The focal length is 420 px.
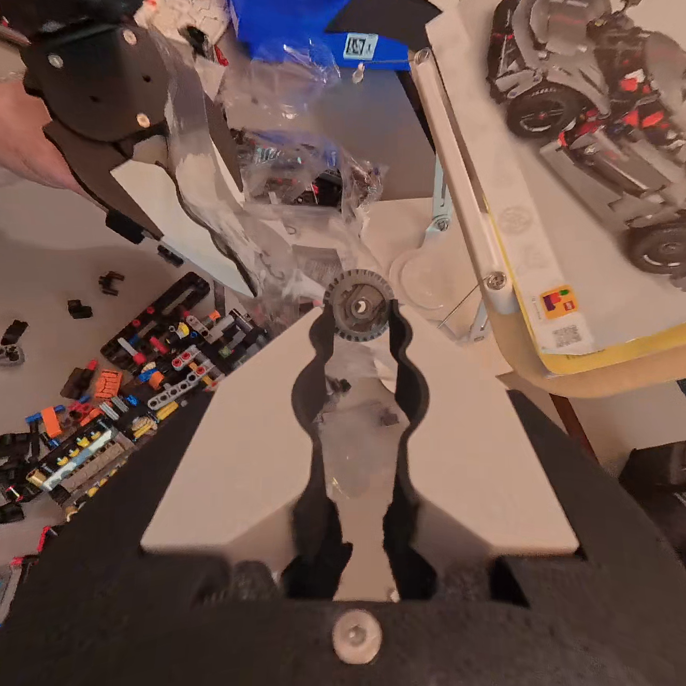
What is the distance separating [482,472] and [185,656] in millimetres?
52

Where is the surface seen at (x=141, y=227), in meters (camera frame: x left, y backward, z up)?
(0.113, -0.241, 0.065)

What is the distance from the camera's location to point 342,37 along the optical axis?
0.514 m

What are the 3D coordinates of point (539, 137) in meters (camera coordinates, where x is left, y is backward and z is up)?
(-0.119, -0.246, 0.123)

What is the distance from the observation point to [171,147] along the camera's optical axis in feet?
0.790

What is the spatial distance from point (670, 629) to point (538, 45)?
1.015ft

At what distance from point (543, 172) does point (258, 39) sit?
415mm

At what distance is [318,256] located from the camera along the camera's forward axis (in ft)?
0.684

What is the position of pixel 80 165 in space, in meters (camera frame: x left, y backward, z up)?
(0.136, -0.225, 0.093)

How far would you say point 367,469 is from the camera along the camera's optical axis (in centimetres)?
35.9

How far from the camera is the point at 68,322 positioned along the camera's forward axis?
0.356m

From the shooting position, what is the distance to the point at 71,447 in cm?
29.2

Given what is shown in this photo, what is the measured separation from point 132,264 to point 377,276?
1.048ft

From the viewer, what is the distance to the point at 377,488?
354 mm

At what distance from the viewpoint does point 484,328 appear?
1.269ft

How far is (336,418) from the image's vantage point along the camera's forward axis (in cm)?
37.1

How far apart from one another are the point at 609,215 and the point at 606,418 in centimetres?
29.2

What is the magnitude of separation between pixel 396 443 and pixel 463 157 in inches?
9.37
